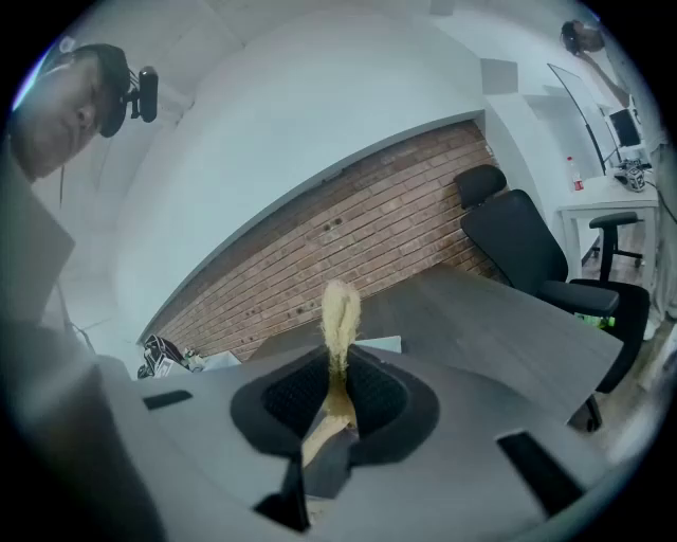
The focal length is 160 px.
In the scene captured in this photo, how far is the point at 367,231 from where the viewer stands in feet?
2.65

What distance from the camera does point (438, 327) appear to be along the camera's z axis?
0.38 metres

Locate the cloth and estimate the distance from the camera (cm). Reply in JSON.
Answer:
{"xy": [341, 318], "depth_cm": 11.5}

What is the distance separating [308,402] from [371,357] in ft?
0.16

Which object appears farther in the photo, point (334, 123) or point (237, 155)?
point (237, 155)

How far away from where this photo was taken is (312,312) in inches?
36.58

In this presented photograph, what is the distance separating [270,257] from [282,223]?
8.52 inches

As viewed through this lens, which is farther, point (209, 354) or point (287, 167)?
point (209, 354)

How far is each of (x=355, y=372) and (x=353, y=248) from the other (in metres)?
0.76

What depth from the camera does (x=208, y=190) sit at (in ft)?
2.44

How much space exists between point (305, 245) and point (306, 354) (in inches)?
31.89

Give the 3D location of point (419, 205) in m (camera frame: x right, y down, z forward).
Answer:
(0.425, -0.311, 0.741)

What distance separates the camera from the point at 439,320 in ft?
1.31

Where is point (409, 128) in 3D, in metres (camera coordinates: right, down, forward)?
(0.337, -0.634, 0.564)

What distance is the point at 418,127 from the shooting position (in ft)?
1.86

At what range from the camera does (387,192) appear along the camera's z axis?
756 mm

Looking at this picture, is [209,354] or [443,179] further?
[209,354]

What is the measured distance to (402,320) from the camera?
0.50m
